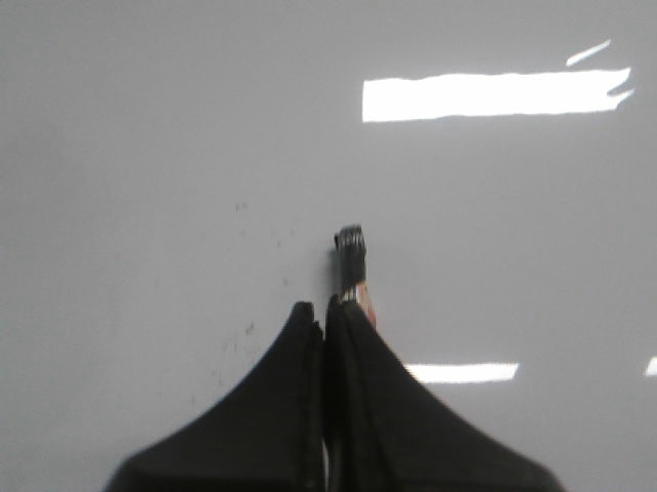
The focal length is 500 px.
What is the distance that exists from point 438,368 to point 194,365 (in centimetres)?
17.6

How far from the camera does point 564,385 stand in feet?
1.189

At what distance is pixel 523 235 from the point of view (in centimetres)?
39.8

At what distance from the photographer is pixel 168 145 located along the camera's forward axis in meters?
0.419

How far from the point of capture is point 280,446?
6.2cm

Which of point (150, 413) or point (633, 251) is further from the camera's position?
point (633, 251)

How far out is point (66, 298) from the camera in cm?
37.8

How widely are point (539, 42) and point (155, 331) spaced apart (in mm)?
395

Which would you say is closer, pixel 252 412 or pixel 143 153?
pixel 252 412

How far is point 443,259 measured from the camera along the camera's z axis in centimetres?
39.1

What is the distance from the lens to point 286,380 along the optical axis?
8.3 centimetres

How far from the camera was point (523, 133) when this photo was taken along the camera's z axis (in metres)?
0.423

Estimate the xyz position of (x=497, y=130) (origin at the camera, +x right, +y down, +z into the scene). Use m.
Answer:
(0.141, -0.078, 0.424)

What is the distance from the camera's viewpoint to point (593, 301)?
0.383 meters

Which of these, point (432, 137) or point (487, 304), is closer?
point (487, 304)

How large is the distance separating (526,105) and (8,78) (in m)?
0.443

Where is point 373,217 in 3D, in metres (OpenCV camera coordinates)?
(0.035, -0.004, 0.401)

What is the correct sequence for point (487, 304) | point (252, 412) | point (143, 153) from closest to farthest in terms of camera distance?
point (252, 412) < point (487, 304) < point (143, 153)

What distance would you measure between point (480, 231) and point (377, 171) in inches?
3.74

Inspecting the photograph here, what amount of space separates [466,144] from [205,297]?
0.801 feet

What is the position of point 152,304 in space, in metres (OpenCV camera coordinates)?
(-0.132, 0.061, 0.377)

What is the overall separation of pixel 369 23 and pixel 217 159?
181 millimetres

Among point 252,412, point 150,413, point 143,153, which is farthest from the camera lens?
point 143,153
